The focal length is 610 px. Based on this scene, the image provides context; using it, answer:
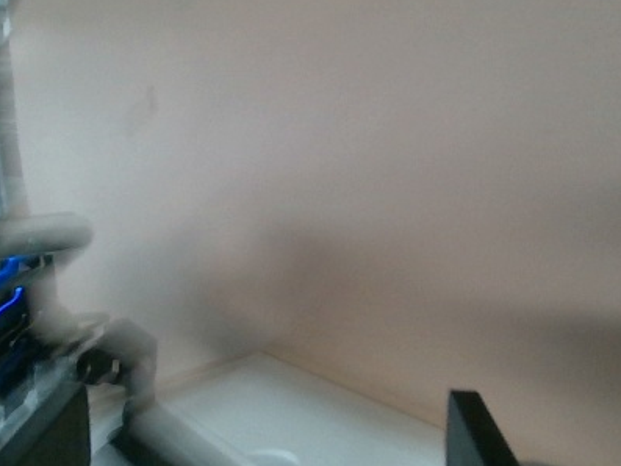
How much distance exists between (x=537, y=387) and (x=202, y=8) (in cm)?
39.6

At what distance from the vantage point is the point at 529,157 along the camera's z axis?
29.9cm

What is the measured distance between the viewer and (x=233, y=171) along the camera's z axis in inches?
20.21

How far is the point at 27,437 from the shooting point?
0.128 m

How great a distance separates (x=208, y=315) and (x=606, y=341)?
0.386 metres

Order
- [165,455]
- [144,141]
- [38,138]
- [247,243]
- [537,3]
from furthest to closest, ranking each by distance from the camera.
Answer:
[38,138]
[144,141]
[247,243]
[165,455]
[537,3]

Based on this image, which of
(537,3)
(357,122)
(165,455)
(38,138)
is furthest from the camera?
(38,138)

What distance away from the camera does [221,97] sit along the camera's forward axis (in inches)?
20.09

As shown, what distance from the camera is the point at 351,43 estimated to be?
1.249ft

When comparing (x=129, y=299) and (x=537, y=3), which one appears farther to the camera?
(x=129, y=299)

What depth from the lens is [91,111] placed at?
29.39 inches

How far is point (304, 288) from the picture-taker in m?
0.465

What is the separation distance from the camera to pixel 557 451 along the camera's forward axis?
1.043 ft

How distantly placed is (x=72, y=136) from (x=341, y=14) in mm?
548

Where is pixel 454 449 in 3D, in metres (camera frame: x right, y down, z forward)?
(0.033, 0.050, 0.144)

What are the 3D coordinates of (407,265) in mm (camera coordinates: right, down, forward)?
(60, 19, 377)

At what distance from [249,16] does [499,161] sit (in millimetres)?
247

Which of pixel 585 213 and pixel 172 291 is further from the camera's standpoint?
pixel 172 291

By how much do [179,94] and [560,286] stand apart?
0.397m

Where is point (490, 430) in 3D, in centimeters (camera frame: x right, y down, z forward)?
(3.8, 4.1, 13.0)

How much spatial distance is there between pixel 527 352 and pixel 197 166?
34.7cm

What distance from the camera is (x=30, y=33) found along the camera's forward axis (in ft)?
2.926

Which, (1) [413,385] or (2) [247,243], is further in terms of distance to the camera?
(2) [247,243]
